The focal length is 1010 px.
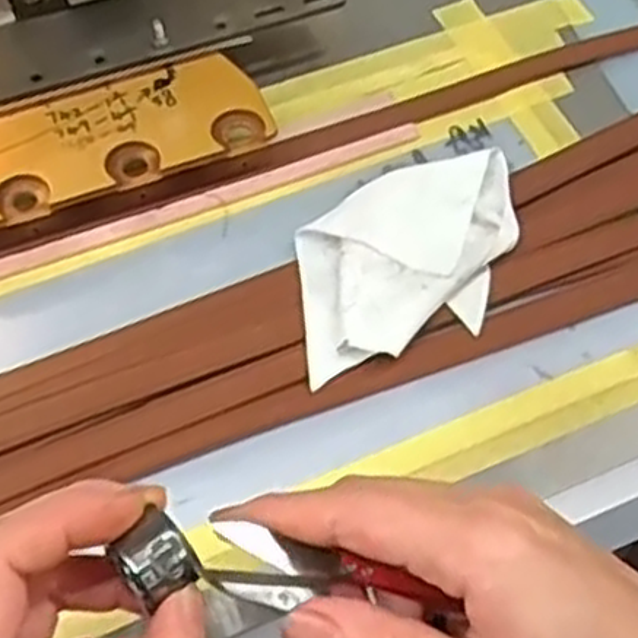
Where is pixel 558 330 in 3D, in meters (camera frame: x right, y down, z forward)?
(0.102, 0.005, 0.422)

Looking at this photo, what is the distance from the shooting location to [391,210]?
1.427 ft

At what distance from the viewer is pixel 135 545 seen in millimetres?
258

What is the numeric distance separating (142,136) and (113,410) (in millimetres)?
129

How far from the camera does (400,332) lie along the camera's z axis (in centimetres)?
40.4

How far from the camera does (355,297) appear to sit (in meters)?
0.414

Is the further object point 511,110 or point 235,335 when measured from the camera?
point 511,110

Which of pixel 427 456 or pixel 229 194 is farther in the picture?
pixel 229 194

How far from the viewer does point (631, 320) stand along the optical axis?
0.421 meters

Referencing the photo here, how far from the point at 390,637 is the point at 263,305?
20.2 centimetres

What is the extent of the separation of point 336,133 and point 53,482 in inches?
8.26

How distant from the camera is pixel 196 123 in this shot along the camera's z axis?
0.461 metres

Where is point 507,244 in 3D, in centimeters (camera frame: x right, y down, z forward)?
(8.1, -3.2, 42.6)

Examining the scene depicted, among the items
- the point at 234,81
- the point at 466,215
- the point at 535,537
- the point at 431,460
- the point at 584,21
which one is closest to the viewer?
the point at 535,537

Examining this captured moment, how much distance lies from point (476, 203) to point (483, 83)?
103mm

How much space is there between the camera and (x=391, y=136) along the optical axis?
48.1cm

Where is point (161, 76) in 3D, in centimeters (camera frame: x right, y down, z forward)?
(-7.4, -11.5, 47.8)

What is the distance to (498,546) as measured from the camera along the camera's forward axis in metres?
0.245

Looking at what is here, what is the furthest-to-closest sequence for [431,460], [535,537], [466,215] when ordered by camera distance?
[466,215] > [431,460] > [535,537]

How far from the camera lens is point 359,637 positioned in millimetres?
255

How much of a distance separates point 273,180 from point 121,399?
12.7 centimetres

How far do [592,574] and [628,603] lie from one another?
0.012 meters
